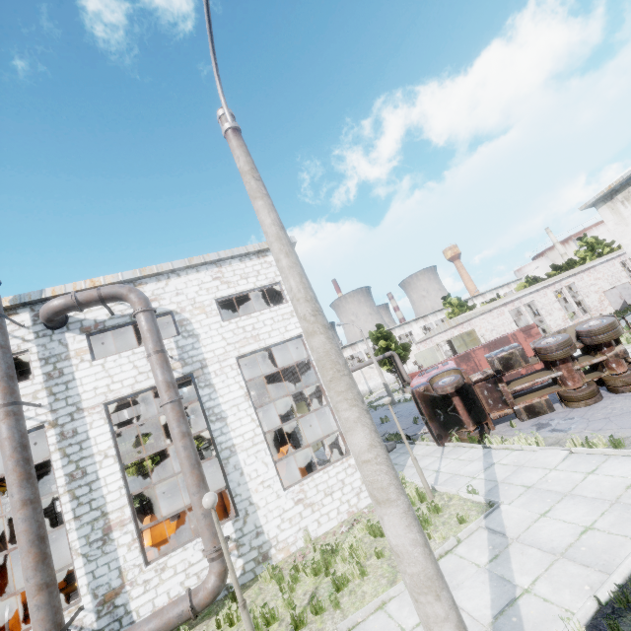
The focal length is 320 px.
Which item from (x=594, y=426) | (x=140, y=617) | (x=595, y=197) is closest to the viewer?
(x=140, y=617)

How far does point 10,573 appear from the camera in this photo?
1809 cm

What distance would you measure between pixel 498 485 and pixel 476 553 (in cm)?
297

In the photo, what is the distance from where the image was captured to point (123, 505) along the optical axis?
9727mm

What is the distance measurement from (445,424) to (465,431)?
0.90 m

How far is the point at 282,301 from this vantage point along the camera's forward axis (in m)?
17.0

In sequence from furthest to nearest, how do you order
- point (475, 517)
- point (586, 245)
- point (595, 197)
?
point (586, 245)
point (595, 197)
point (475, 517)

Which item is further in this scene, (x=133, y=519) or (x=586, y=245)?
(x=586, y=245)

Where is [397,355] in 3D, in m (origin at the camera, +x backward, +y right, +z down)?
(-38.91, 10.15, 4.92)

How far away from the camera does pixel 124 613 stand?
8.92 m

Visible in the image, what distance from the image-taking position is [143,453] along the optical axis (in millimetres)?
45312

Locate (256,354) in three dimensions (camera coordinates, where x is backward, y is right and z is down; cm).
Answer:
(-1337, -249, 165)

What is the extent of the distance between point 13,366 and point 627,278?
1909 inches

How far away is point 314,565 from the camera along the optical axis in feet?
28.6

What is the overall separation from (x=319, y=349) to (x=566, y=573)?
20.2ft

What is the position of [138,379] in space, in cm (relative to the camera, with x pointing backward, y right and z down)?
(-1100, -617, 222)

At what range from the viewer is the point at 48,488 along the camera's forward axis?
23.2m

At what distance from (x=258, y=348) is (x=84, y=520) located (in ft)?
24.1

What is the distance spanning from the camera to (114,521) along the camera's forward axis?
9.54 m

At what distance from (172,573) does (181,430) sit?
13.9 feet

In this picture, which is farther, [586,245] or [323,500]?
[586,245]

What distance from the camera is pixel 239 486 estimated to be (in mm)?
10758

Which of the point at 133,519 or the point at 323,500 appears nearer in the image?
the point at 133,519
